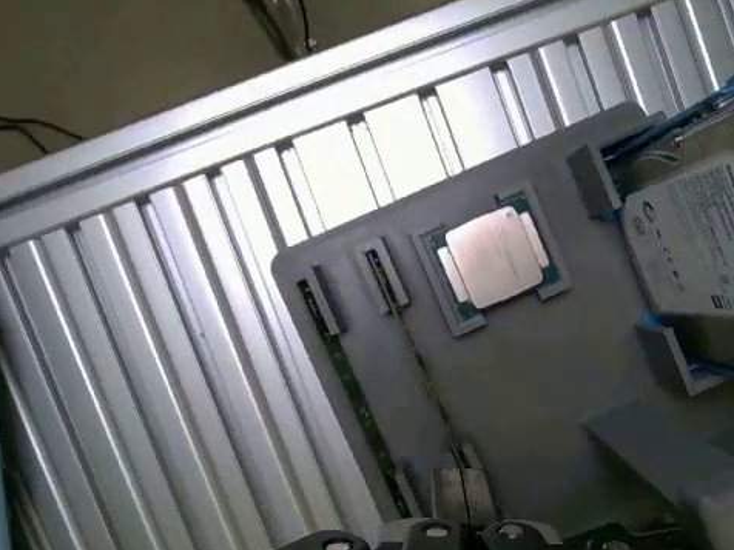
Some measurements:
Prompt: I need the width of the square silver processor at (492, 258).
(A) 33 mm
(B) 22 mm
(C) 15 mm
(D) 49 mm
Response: (D)

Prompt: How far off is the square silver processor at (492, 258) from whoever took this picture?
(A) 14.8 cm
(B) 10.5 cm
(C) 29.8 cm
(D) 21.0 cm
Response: (C)

